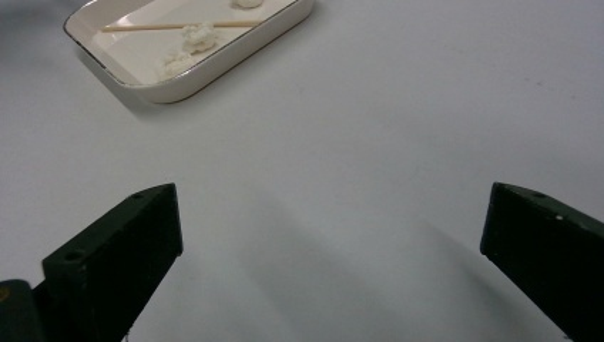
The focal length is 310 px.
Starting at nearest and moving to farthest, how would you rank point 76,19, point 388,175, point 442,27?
point 388,175 → point 442,27 → point 76,19

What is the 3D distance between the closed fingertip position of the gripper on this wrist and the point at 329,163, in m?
0.028

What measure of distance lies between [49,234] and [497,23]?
0.849 ft

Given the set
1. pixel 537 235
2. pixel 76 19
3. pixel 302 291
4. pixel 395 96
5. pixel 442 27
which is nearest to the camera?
pixel 537 235

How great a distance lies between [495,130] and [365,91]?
63 mm

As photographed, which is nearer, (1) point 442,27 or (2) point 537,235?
(2) point 537,235

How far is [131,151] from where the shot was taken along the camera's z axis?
0.529 ft

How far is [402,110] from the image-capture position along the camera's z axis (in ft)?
0.495

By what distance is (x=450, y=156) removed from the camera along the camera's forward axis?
0.430 feet

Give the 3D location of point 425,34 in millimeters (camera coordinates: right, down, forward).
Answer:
(74, -81, 184)

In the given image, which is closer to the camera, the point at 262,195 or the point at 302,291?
the point at 302,291

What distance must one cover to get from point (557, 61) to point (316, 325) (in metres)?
0.172

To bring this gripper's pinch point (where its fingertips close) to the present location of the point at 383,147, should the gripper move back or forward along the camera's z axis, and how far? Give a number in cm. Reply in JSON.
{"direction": "forward", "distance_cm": 2.7}

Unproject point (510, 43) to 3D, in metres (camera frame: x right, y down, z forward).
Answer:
(0.115, -0.070, 0.169)

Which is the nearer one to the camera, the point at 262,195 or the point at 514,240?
the point at 514,240

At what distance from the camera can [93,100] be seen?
0.637 feet

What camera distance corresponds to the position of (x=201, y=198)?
13.7 centimetres

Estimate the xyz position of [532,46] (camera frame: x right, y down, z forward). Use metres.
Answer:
(0.124, -0.067, 0.165)

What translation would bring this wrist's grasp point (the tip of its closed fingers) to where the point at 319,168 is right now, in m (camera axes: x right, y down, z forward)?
(-0.001, -0.007, 0.025)

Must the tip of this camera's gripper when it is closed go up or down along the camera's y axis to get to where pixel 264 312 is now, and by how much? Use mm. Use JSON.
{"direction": "down", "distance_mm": 42}

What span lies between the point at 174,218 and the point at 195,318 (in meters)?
0.042

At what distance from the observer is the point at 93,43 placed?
23.4 cm

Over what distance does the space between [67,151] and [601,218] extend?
0.793ft

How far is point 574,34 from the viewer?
16.5 centimetres

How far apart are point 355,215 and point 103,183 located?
4.82 inches

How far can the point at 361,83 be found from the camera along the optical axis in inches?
6.57

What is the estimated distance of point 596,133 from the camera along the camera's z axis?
127 millimetres
